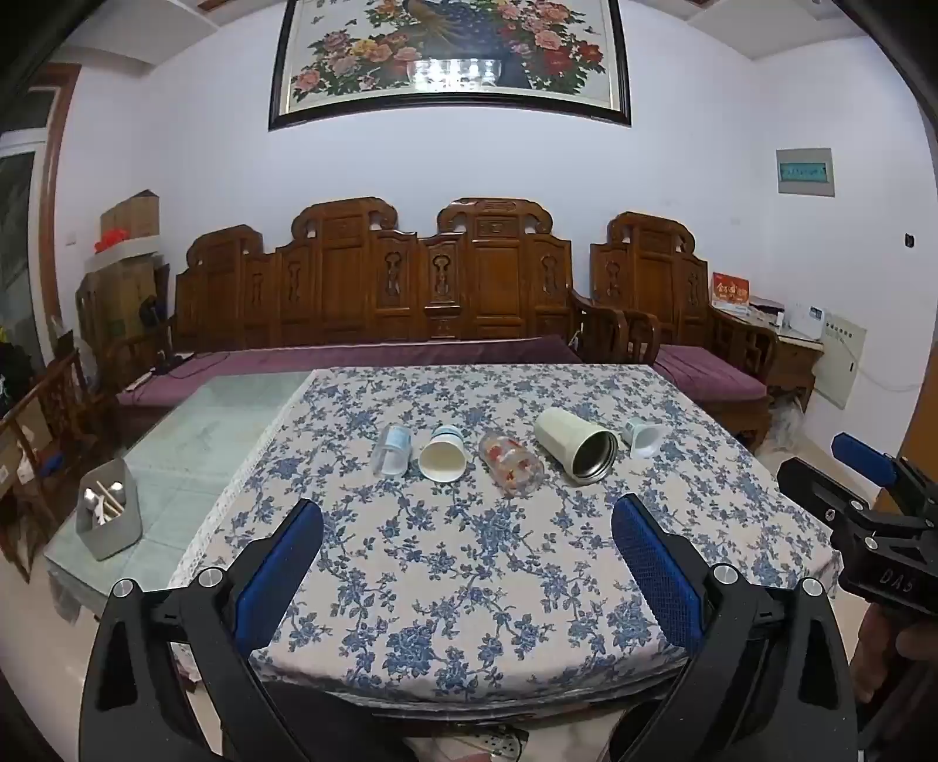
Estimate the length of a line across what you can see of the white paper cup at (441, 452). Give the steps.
Physical size ≈ 6.7 cm
Edge pixels: (425, 444), (466, 465)
Apparent size = √((466 − 425)² + (465 − 444)²) = 46 px
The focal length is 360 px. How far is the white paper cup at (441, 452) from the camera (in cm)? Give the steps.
Distance = focal length × physical size / apparent size = 360 × 6.7 / 46 = 52.4 cm
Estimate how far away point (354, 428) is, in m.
0.675
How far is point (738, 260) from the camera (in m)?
1.523
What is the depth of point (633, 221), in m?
1.471
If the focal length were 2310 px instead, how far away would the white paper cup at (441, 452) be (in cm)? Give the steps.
Distance = focal length × physical size / apparent size = 2310 × 6.7 / 46 = 336.5 cm
